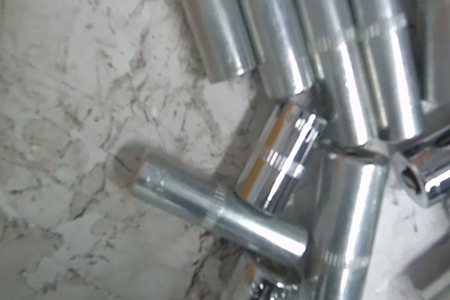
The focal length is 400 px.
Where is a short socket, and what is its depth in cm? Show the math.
Pixel: (272, 175)
Edges: (256, 207), (305, 108)
Apparent span = sqrt((305 - 256)**2 + (207 - 108)**2) = 110 px
Real span ~ 2.4 cm
Distance from the camera = focal length * real span / apparent span = 400 * 2.4 / 110 = 8.7 cm
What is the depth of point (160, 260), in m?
0.106
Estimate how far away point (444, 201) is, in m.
0.112
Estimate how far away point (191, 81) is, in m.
0.095
